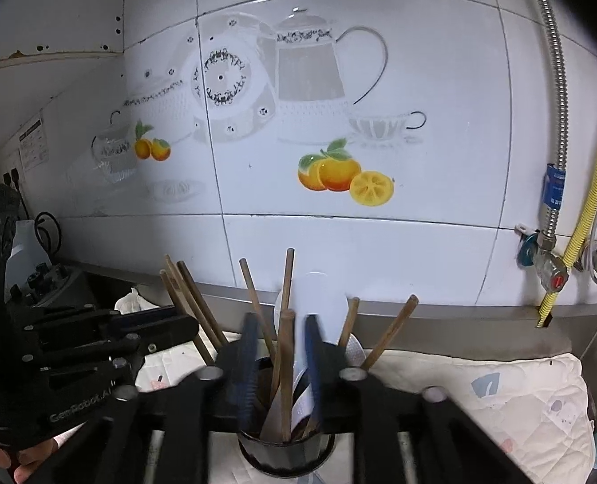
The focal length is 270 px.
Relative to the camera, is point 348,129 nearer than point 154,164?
Yes

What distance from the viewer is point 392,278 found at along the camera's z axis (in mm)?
310

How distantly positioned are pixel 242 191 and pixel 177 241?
135 mm

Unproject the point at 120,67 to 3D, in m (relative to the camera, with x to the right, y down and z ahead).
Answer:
(-0.234, -0.241, 0.254)

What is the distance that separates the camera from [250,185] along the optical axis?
299mm

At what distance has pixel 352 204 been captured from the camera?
0.925 feet

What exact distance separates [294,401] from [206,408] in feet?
0.67

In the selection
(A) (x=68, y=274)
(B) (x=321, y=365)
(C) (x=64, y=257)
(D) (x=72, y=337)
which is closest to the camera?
(B) (x=321, y=365)

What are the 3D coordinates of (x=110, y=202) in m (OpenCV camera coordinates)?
(-0.302, -0.067, 0.362)

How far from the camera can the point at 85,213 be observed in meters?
0.39

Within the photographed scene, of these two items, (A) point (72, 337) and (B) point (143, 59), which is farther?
(B) point (143, 59)

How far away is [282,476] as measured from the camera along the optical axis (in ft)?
0.70

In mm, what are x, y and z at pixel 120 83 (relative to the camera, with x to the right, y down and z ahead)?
(-236, -220, 266)

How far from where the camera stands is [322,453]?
23.5cm

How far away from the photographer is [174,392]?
0.210ft

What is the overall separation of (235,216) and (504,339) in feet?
1.31

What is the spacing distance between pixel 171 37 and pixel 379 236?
33.9 centimetres

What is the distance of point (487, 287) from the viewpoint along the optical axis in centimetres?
28.2

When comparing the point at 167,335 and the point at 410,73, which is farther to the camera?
the point at 410,73

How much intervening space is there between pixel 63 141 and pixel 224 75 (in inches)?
13.95

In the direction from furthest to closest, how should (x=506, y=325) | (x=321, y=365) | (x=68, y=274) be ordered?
(x=68, y=274), (x=506, y=325), (x=321, y=365)

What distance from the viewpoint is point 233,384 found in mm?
73

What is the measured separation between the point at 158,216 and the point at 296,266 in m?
0.21
